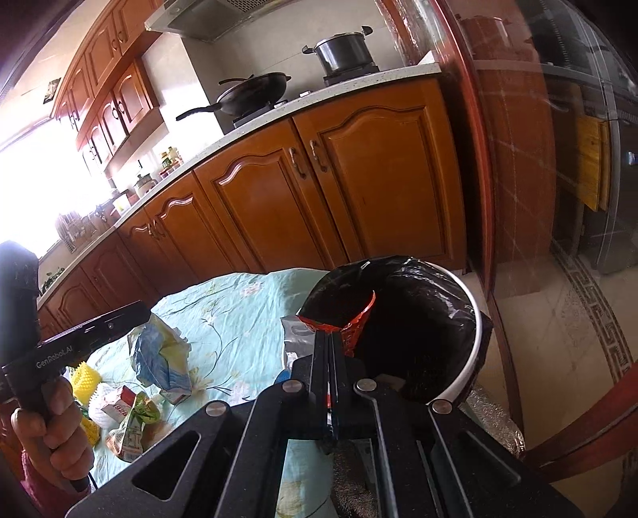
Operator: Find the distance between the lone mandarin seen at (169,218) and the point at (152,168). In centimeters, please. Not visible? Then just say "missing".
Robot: missing
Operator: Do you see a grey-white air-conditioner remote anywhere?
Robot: No.
